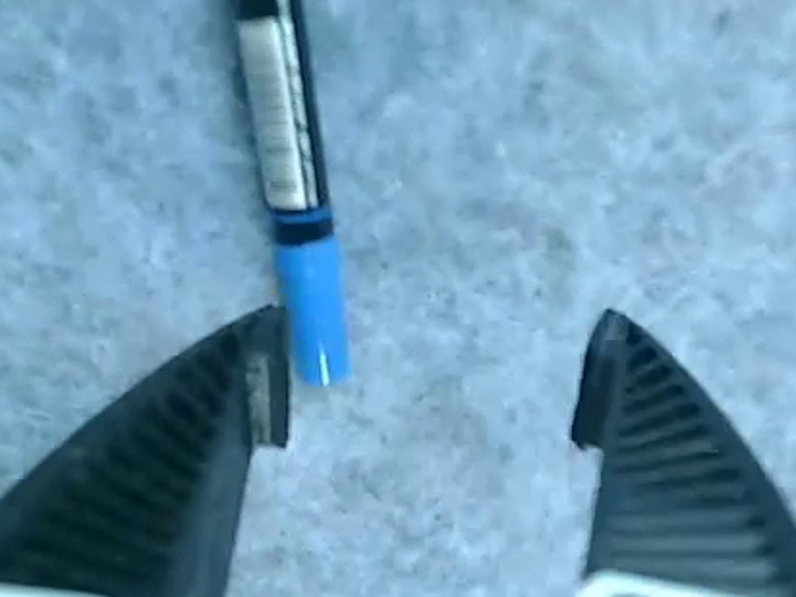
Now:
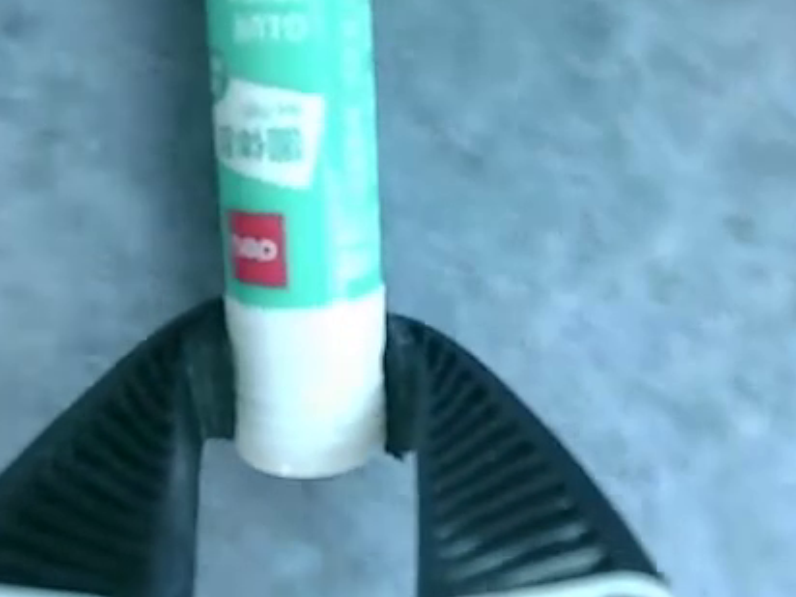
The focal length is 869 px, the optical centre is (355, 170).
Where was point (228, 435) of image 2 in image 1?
on the gripper
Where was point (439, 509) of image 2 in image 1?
on the gripper
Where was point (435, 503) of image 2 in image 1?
on the gripper
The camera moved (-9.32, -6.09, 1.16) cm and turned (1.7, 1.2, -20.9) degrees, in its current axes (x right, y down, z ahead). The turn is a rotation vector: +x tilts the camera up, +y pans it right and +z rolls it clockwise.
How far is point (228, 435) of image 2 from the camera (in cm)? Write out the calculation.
In image 1: it moves with the camera, so can't triangulate
Estimated depth ≈ 11.3 cm
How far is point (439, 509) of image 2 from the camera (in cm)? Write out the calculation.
In image 1: it moves with the camera, so can't triangulate
Estimated depth ≈ 9.0 cm
